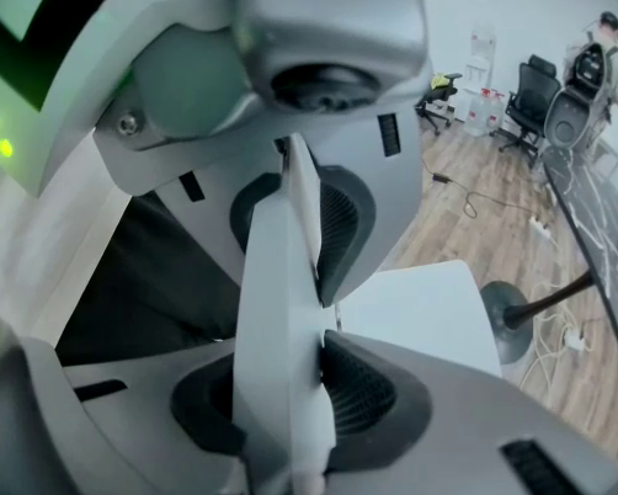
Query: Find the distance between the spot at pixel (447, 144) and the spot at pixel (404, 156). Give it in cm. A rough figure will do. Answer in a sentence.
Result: Between the spot at pixel (447, 144) and the spot at pixel (404, 156), the distance is 212 centimetres.
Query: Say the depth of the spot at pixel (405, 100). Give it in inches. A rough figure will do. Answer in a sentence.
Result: From where the picture was taken, the spot at pixel (405, 100) is about 2 inches away.
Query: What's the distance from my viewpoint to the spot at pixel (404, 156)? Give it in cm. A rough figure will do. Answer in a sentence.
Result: The camera is separated from the spot at pixel (404, 156) by 6 centimetres.
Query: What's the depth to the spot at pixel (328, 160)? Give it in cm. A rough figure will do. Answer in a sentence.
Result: The distance from the camera to the spot at pixel (328, 160) is 6 centimetres.
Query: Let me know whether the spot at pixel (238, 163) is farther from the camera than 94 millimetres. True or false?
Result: False.
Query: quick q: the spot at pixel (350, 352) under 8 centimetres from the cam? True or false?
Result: True.
